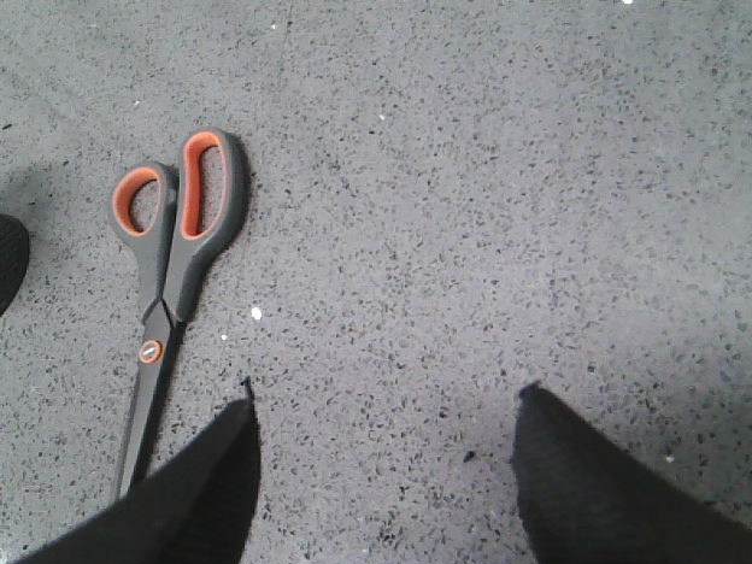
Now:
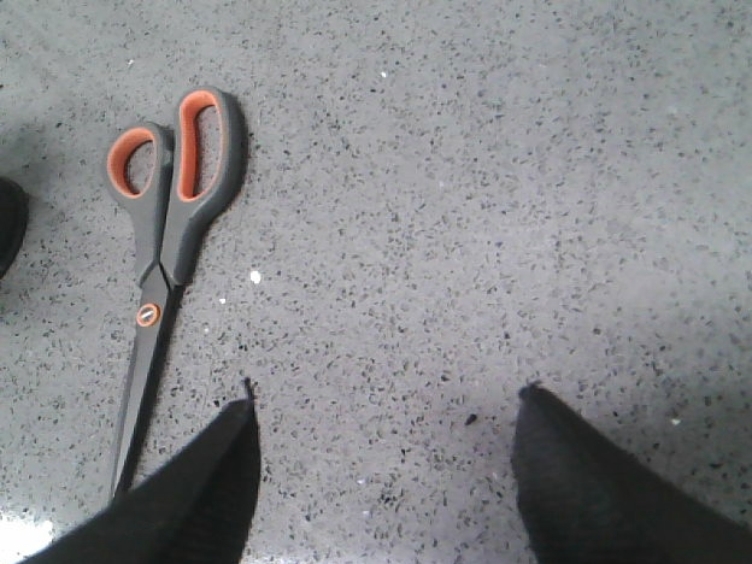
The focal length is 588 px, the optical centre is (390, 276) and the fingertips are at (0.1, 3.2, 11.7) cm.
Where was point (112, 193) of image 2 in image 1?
[117, 230]
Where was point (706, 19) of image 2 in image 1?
[691, 66]
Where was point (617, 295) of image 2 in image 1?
[610, 333]
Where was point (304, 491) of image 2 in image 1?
[303, 528]
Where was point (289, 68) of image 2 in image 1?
[291, 110]
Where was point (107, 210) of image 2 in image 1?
[112, 247]
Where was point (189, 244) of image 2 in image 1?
[191, 281]
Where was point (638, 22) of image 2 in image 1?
[626, 68]
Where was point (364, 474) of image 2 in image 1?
[363, 511]
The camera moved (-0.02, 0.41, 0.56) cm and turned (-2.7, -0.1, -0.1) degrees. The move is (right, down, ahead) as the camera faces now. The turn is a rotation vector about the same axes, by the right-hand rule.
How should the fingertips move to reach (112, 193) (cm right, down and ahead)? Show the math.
In image 1: (117, 230)
Lens distortion: small
Corrected for the turn = (117, 230) rotated by (2.7, 0.1, 0.1) degrees = (117, 202)
Disparity in y = 202 - 193 = 9 px, too small to triangulate
Estimated depth ≈ 30.1 cm
Right of the camera ≈ -14.0 cm
Down from the camera ≈ -4.2 cm
Offset = (right, down, depth) - fingertips = (-14.0, -4.2, 30.1) - (0.1, 3.2, 11.7) = (-14.1, -7.4, 18.4) cm
Would closing now pinch that exact spot? no
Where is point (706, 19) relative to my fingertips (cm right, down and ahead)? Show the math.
In image 1: (691, 66)
Lens distortion: small
Corrected for the turn = (691, 66) rotated by (2.7, 0.1, 0.1) degrees = (698, 35)
Disparity in y = 35 - 19 = 16 px
Pixels from centre = 35 - 276 = -241 px
Depth = (focal length * move down - pixels from centre * move ahead) / disparity = (588 * 0.41 - (-241) * 0.56) / 16 = (241.08 - (-134.96)) / 16 = 376.04 / 16 = 23.5 cm
Right of the camera ≈ 12.5 cm
Down from the camera ≈ -10.1 cm
Offset = (right, down, depth) - fingertips = (12.5, -10.1, 23.5) - (0.1, 3.2, 11.7) = (12.4, -13.3, 11.8) cm
Would closing now pinch that exact spot? no
